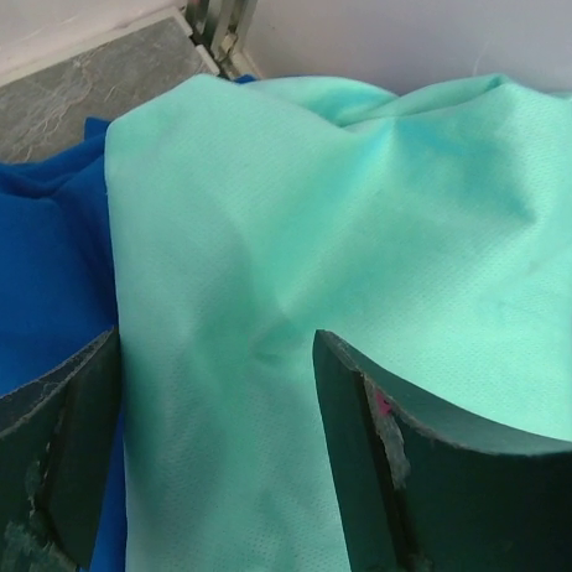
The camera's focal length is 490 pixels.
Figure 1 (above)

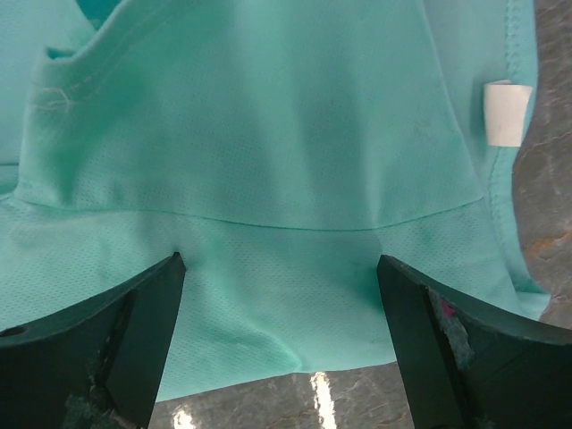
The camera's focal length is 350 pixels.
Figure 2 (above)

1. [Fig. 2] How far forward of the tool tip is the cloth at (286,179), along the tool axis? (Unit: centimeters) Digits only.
2.6
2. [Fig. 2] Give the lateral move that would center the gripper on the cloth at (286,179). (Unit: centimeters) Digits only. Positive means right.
0.3
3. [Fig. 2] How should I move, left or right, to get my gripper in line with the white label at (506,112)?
right
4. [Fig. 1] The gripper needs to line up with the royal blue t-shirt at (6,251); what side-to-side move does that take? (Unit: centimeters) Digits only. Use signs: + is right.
-7.2
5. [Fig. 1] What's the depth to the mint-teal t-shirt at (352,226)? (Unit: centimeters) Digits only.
16.9
